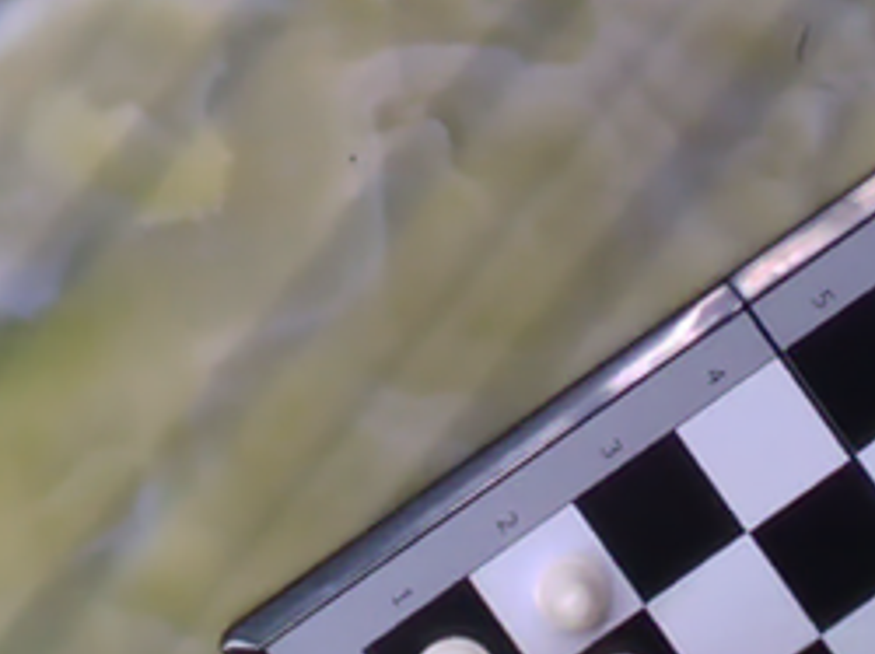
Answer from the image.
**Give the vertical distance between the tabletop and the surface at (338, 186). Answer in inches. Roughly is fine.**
0

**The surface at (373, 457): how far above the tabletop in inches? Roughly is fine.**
0

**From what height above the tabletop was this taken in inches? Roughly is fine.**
12

